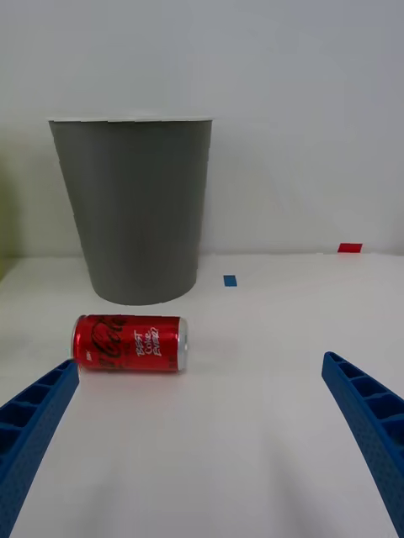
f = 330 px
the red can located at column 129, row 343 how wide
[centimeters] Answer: 5.4 centimeters.
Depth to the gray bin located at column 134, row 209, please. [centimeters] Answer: 37.8 centimeters.
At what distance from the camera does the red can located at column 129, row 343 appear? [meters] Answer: 0.303 meters.
